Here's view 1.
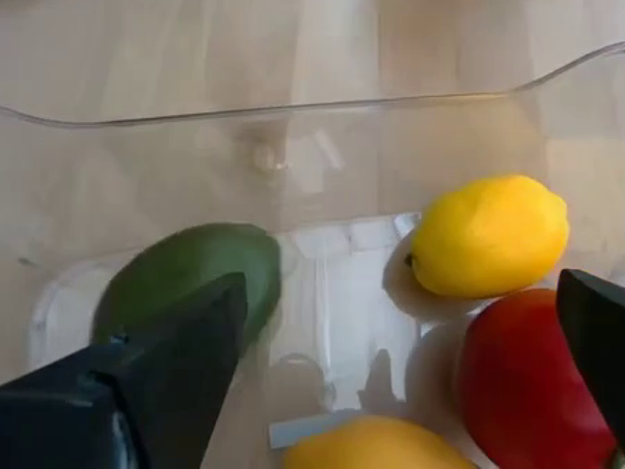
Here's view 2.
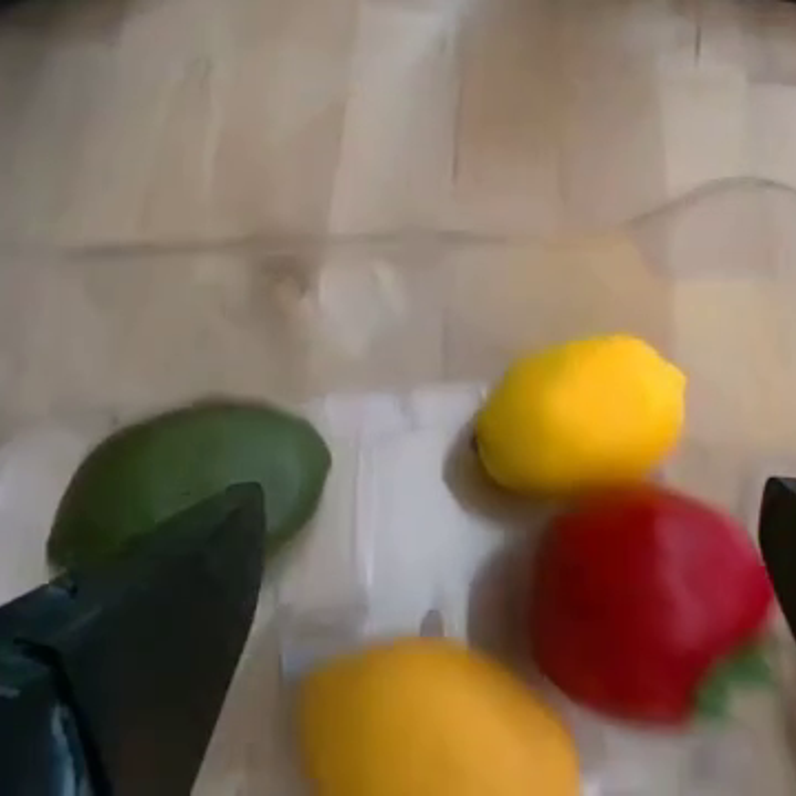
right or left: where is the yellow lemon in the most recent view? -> right
